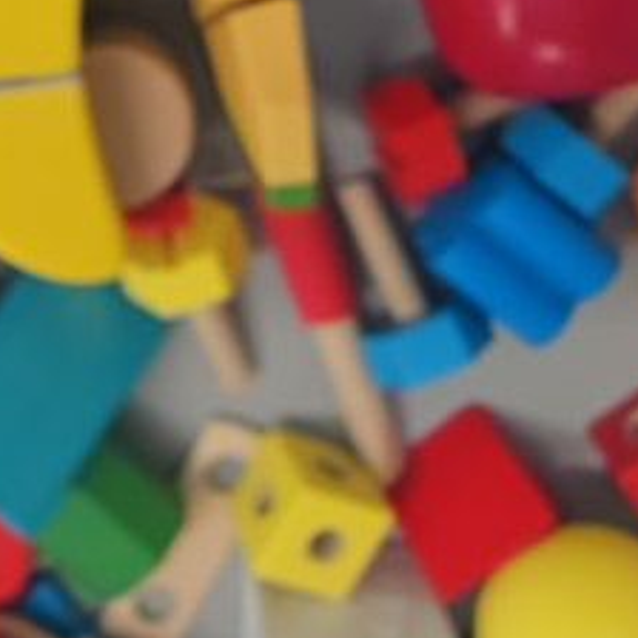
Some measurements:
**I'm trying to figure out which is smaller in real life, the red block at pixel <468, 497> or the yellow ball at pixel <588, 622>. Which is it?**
the red block

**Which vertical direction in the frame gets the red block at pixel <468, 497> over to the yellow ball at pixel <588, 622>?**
down

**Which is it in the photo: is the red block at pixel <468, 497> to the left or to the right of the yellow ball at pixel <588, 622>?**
left

